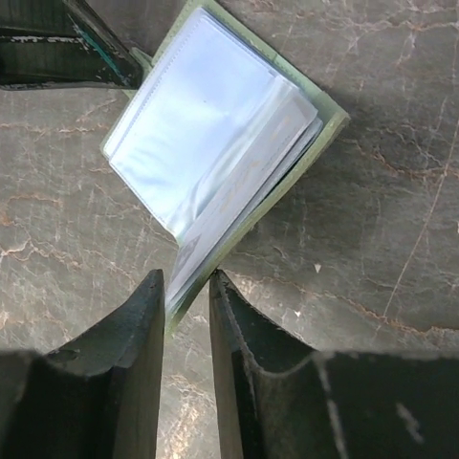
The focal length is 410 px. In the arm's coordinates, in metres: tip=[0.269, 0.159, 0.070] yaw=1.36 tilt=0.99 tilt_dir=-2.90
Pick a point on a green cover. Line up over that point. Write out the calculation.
Green cover: pixel (335, 119)
Going straight down, the gripper lands at: (259, 261)
Offset right in the image: about 0.038 m
Offset up in the image: about 0.063 m
Image right, in the arm's axes = (cos(yaw), sin(yaw)) = (cos(1.36), sin(1.36)) = (0.209, 0.978)
Image up, in the arm's axes = (-sin(yaw), cos(yaw)) = (-0.978, 0.209)
Move = offset right * image right + offset up * image up = 0.038 * (0.209, 0.978) + 0.063 * (-0.978, 0.209) = (-0.054, 0.050) m
Goal = tip + move = (0.269, 0.159) + (-0.054, 0.050) = (0.215, 0.209) m
Distance to move = sqrt((-0.054)^2 + 0.050^2) = 0.074 m
Lined up to begin with (within 0.02 m)? 0.074 >= 0.02, so no
